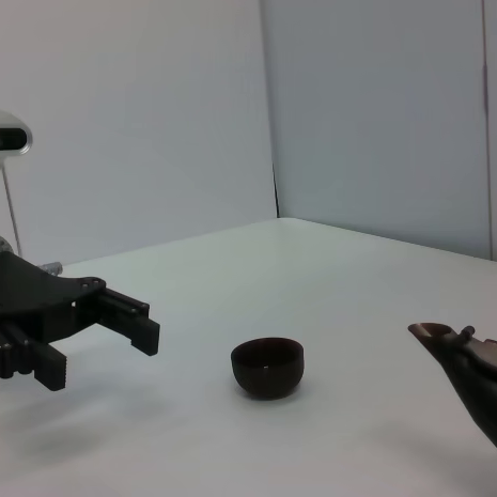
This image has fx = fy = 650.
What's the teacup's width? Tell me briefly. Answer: 4.9 cm or so.
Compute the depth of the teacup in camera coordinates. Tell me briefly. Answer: Approximately 47.2 cm.
